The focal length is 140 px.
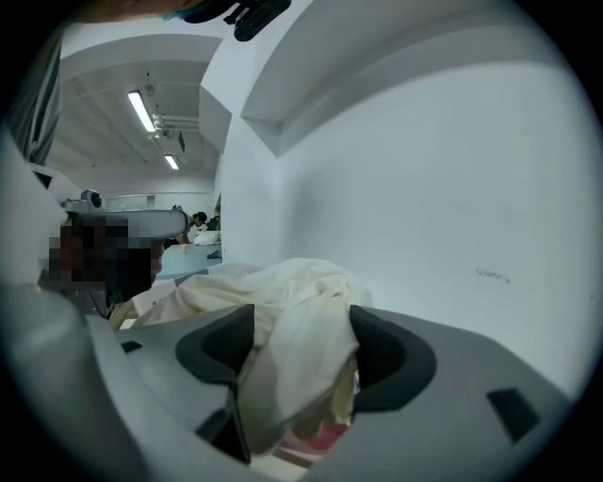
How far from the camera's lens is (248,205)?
47.5 cm

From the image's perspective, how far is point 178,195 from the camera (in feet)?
13.164

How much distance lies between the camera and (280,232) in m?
0.504

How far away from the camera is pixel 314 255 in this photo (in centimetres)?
35.2

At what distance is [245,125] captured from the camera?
16.52 inches

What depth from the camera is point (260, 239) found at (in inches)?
20.26

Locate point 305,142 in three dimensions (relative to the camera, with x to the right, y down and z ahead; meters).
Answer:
(0.014, -0.272, 0.354)

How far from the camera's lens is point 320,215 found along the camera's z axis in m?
0.325

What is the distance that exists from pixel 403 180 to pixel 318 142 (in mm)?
233

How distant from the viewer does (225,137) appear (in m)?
0.548

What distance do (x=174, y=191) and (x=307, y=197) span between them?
591.3cm

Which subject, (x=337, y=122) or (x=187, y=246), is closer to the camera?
(x=337, y=122)

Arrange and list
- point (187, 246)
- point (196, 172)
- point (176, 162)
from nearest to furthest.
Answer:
point (187, 246)
point (176, 162)
point (196, 172)

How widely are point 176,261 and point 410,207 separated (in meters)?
1.380

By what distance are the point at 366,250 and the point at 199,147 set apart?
4.624m

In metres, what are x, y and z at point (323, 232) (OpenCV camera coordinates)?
(0.052, -0.014, 0.320)

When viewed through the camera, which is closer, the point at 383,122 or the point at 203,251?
the point at 383,122
